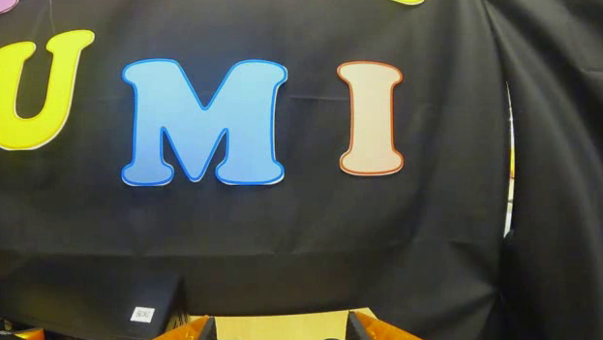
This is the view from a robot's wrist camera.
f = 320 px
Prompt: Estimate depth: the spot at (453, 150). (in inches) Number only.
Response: 27.8

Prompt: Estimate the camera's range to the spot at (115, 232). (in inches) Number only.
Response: 21.9

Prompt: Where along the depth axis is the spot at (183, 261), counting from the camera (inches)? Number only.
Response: 23.4

